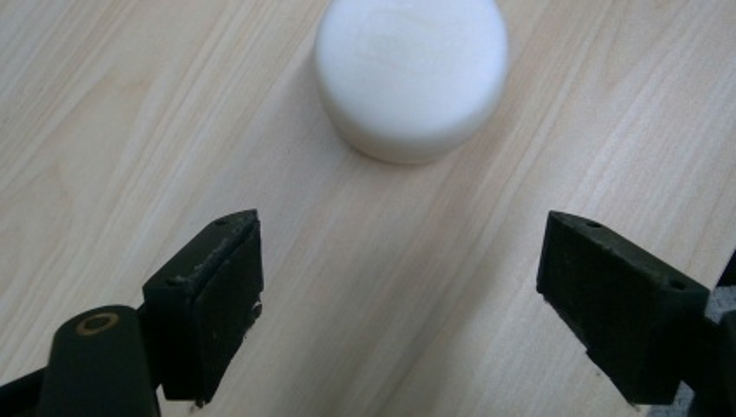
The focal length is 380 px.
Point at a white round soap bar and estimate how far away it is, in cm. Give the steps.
Location: (410, 54)
Edges: (318, 81), (504, 81)
Size in the image = 504 − 318 = 186 px
Real size ≈ 6.0 cm
Distance = focal length × real size ÷ size in the image = 380 × 6.0 ÷ 186 = 12.3 cm
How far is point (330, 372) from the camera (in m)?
0.146
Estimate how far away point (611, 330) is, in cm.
7.3
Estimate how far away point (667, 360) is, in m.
0.065
